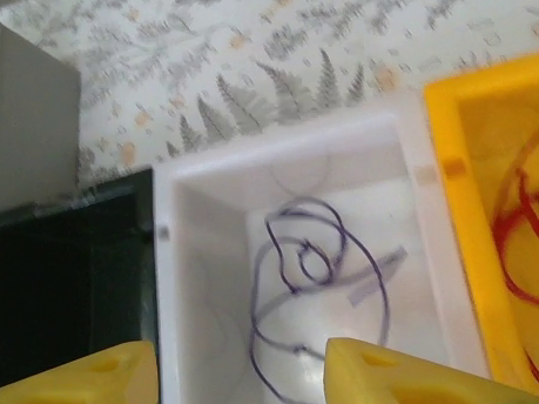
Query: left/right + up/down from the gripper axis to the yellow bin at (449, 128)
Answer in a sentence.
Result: It needs 74 mm right and 23 mm up.
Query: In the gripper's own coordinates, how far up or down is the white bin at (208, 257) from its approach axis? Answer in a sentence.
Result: You'd move 54 mm down.
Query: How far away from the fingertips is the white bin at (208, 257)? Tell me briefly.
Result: Around 131 mm to the white bin at (208, 257).
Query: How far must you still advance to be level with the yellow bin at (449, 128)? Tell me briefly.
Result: The yellow bin at (449, 128): 83 mm.
